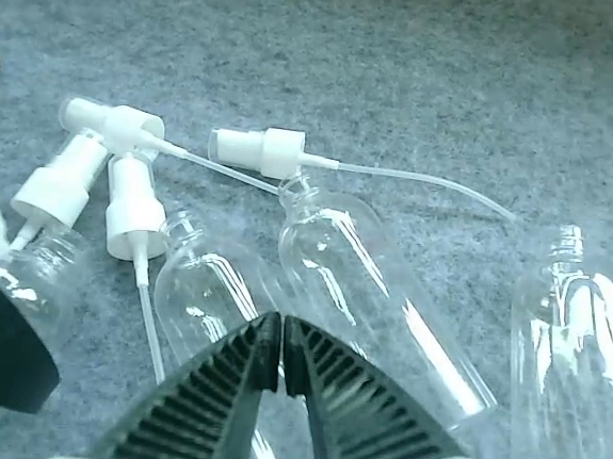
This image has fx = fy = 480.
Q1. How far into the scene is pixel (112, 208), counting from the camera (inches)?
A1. 7.4 inches

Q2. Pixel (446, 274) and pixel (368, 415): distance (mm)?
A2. 133 millimetres

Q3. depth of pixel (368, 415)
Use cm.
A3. 8.6 centimetres

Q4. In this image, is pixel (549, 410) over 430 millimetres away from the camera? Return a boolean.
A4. false

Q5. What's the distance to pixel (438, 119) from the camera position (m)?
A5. 0.260 metres

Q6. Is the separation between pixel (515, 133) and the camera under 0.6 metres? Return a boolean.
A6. true

